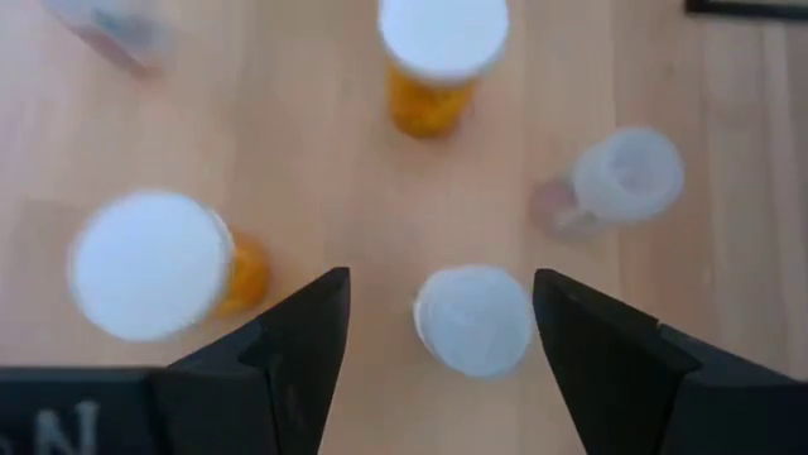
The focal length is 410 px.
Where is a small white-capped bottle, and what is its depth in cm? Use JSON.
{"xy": [476, 320], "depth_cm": 12.1}
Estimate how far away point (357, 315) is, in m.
0.178
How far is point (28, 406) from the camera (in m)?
0.035
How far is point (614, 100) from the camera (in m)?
0.206
